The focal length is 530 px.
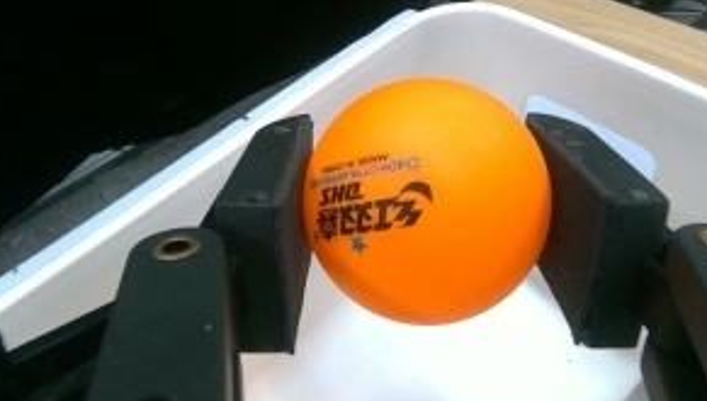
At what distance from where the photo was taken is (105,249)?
0.384 feet

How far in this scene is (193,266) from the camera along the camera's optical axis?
69 millimetres

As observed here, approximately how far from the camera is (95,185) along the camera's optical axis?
129.3 centimetres

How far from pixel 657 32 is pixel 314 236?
11.82 inches

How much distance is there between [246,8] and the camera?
3.502ft

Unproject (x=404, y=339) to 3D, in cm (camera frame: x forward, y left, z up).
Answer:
(19.1, -1.8, -4.9)

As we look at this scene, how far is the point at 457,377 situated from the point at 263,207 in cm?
13.1

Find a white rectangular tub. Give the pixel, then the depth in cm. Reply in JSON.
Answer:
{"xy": [705, 139], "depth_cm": 11.3}

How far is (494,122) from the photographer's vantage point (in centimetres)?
8.3

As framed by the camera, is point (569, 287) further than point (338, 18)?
No

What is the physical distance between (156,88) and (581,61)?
3.572 feet

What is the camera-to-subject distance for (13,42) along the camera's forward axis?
35.37 inches

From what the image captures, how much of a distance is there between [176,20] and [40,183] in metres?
0.441

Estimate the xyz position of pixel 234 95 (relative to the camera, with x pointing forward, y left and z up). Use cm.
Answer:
(120.0, 26.8, 23.8)

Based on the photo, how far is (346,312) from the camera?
7.61 inches

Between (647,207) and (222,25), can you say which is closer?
(647,207)

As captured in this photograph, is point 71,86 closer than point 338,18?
Yes

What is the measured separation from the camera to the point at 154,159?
1305 millimetres
